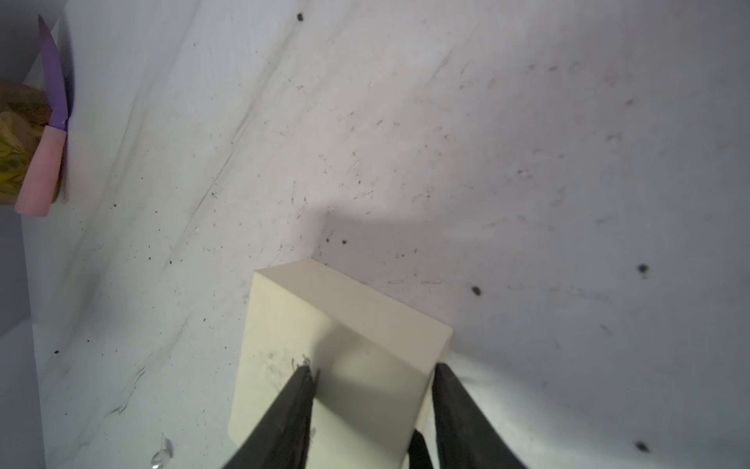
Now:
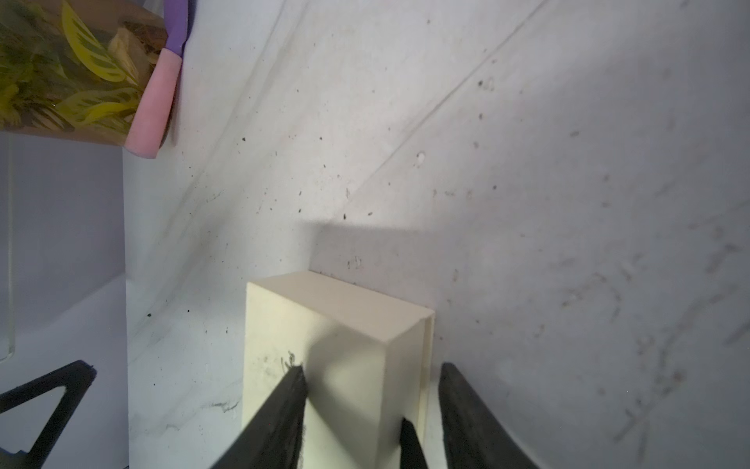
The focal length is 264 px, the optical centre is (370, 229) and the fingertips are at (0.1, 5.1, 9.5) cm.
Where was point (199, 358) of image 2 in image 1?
[100, 378]
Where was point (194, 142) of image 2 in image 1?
[82, 200]
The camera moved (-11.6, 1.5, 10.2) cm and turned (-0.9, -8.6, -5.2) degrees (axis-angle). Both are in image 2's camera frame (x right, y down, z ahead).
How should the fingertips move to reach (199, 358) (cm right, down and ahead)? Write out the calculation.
Match in image 1: (100, 378)
Lens distortion: small
With the camera's turn undone = (100, 378) rotated by (0.9, 8.6, 5.2) degrees = (162, 334)
Disparity in x = 162 - 199 = -37 px
Pixels from centre = 162 - 370 = -208 px
Depth = (focal length * move right - pixels from centre * move ahead) / disparity = (264 * (-11.6) - (-208) * 10.2) / (-37) = (-3062.4 - (-2121.6)) / (-37) = -940.8 / (-37) = 25.4 cm
Right of the camera: about -16.5 cm
Down from the camera: about 11.6 cm
Offset = (right, down, depth) - fingertips = (-16.5, 11.6, 25.4) - (0.1, 5.1, 9.5) = (-16.6, 6.5, 15.9) cm
Between the fingers? no
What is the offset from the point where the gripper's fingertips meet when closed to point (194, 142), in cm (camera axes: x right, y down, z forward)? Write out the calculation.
Match in image 1: (82, 200)
Lens distortion: small, but non-square pixels can throw off triangulation
Depth by eye: about 25.4 cm
Right of the camera: about -16.9 cm
Down from the camera: about -7.8 cm
Offset = (right, down, depth) - fingertips = (-16.9, -7.8, 25.4) - (0.1, 5.1, 9.5) = (-17.0, -12.9, 15.9) cm
Between the fingers? no
